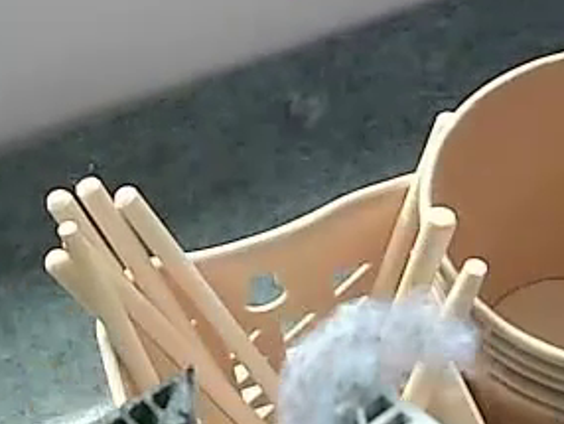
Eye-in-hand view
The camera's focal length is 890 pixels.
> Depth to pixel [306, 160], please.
16.7 inches
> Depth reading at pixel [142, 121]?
17.8 inches
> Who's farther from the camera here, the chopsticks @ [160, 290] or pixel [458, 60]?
pixel [458, 60]
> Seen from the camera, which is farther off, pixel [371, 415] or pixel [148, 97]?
pixel [148, 97]
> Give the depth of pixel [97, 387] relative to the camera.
14.3 inches
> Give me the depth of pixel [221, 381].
8.4 inches
